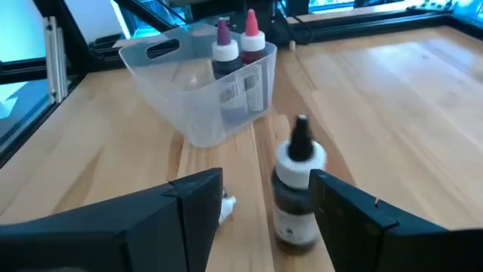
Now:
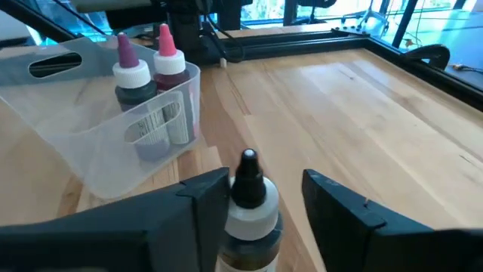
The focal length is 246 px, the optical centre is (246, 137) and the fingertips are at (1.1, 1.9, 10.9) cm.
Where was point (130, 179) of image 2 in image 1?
[218, 134]
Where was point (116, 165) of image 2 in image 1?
[210, 122]
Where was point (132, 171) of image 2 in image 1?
[219, 128]
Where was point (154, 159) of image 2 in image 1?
[235, 121]
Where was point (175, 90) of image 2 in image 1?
[256, 64]
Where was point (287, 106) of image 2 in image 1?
[352, 83]
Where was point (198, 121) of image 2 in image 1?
[271, 92]
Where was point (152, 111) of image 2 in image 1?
[238, 80]
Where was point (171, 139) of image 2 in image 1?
[249, 106]
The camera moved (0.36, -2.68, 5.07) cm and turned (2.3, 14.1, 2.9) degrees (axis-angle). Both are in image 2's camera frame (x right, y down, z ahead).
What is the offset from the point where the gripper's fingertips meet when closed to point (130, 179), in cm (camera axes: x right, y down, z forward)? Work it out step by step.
Same point in image 1: (218, 134)
Lens distortion: small
Corrected for the turn = (218, 134) rotated by (-2.3, -14.1, -2.9) degrees = (154, 147)
Shift in y = 147 − 179 = -32 px
Pixels from centre = 147 − 137 = 10 px
Depth = (focal length × move down − pixels from centre × move ahead) ÷ shift = (246 × (-2.68) − 10 × 5.07) ÷ (-32) = (-659.28 − 50.7) ÷ (-32) = -709.98 ÷ (-32) = 22.2 cm
Right of the camera = (x − centre x) × depth ÷ focal length = (130 − 246) × 22.2 ÷ 246 = -10.5 cm
Down from the camera = (y − centre y) × depth ÷ focal length = (179 − 137) × 22.2 ÷ 246 = 3.8 cm
From the fingertips = (right, down, depth) − fingertips = (-10.5, 3.8, 22.2) − (1.1, 1.9, 10.9) = (-11.6, 1.9, 11.3) cm
If I closed now, would that point be between the fingertips? no
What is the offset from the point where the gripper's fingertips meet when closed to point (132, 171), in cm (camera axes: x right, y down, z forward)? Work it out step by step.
Same point in image 1: (219, 128)
Lens distortion: small
Corrected for the turn = (219, 128) rotated by (-2.3, -14.1, -2.9) degrees = (155, 141)
Shift in y = 141 − 171 = -30 px
Pixels from centre = 141 − 137 = 4 px
Depth = (focal length × move down − pixels from centre × move ahead) ÷ shift = (246 × (-2.68) − 4 × 5.07) ÷ (-30) = (-659.28 − 20.28) ÷ (-30) = -679.56 ÷ (-30) = 22.7 cm
Right of the camera = (x − centre x) × depth ÷ focal length = (132 − 246) × 22.7 ÷ 246 = -10.5 cm
Down from the camera = (y − centre y) × depth ÷ focal length = (171 − 137) × 22.7 ÷ 246 = 3.1 cm
From the fingertips = (right, down, depth) − fingertips = (-10.5, 3.1, 22.7) − (1.1, 1.9, 10.9) = (-11.6, 1.2, 11.8) cm
If I closed now, would that point be between the fingertips? no
